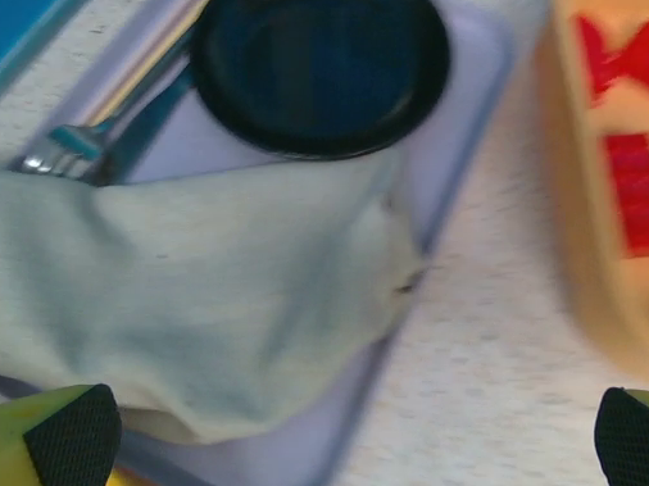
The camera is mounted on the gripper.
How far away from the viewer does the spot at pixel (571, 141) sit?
22.7 cm
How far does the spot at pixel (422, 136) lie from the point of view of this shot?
27.9 cm
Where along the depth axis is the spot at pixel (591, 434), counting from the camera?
22.1 cm
